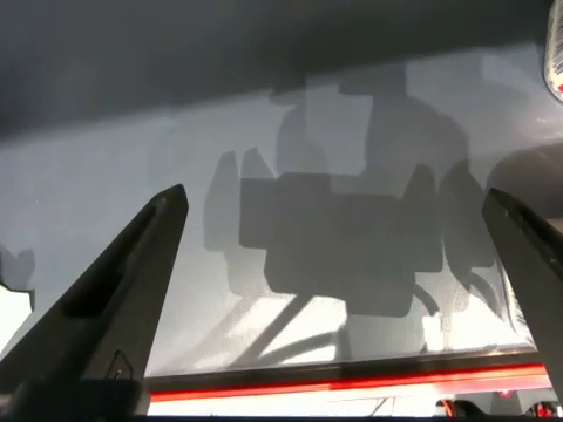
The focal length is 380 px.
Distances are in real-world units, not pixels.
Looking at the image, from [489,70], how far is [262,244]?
0.133 m

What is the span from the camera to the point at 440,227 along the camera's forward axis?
6.78 inches

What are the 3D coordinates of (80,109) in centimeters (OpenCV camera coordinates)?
(-10.7, -5.4, 21.6)

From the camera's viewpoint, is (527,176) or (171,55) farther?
(171,55)

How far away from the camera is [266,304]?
0.610 ft

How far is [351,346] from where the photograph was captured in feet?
0.577

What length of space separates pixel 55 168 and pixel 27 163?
1.8cm

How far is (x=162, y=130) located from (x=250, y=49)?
0.201 ft

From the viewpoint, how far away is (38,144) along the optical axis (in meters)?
0.220

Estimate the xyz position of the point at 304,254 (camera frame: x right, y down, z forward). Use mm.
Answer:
(11, 21, 184)

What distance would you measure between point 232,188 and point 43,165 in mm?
108

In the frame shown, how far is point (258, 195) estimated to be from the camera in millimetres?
192

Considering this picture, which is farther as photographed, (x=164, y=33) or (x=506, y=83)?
(x=164, y=33)

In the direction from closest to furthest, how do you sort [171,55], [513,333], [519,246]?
1. [519,246]
2. [513,333]
3. [171,55]

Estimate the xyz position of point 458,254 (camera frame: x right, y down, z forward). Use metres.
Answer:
(0.080, 0.020, 0.169)

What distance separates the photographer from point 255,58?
0.648 feet

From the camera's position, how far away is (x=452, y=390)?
16.5 cm

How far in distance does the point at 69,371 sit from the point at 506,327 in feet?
0.546

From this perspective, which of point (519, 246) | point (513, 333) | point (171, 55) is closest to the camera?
point (519, 246)

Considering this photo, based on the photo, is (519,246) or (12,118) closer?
(519,246)

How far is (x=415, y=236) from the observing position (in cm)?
17.4

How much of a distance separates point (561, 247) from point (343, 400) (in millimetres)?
123

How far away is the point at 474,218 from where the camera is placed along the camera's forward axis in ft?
0.555
